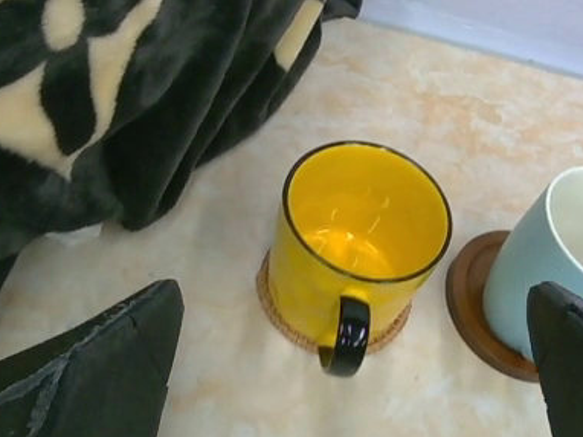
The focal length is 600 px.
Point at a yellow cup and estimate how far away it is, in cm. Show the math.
Position in the image: (365, 219)
Endpoints: (286, 321), (408, 158)
Size in pixels = √((408 - 286)² + (321 - 158)²) = 204 px
Real size ≈ 11.2 cm
Depth = focal length × real size / size in pixels = 600 × 11.2 / 204 = 32.9 cm
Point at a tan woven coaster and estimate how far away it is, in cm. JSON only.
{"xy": [263, 289], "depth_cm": 35.8}
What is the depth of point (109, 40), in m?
0.23
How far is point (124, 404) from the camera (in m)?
0.11
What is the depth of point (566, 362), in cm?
12.2
